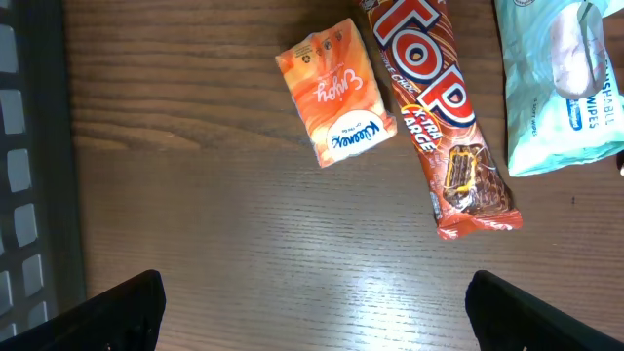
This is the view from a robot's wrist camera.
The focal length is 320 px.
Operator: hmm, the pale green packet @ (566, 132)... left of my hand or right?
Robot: Right!
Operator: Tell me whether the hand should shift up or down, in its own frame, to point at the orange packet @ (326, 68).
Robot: The gripper should go up.
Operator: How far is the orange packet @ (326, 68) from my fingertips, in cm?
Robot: 13.1 cm from the fingertips.
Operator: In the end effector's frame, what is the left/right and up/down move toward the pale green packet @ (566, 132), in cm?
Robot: You'd move 13.4 cm right and 2.0 cm up.
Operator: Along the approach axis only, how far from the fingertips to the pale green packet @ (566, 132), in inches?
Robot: It's 3.5 in.
